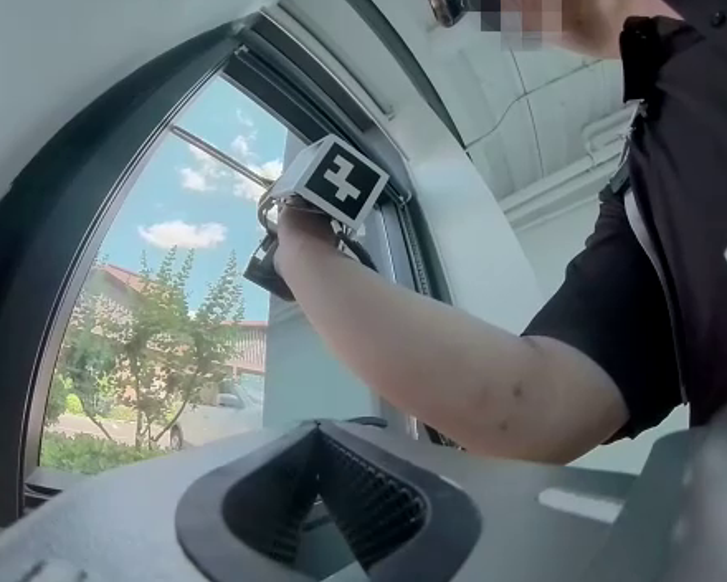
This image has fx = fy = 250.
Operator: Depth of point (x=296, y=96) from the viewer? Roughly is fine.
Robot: 49 centimeters
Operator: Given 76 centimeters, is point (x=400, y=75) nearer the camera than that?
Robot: nope
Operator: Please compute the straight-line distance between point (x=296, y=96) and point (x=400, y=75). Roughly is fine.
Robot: 91 centimeters
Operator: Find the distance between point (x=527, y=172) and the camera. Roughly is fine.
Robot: 194 centimeters
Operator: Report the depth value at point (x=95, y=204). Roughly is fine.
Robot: 10 centimeters
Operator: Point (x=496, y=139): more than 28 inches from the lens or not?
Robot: yep
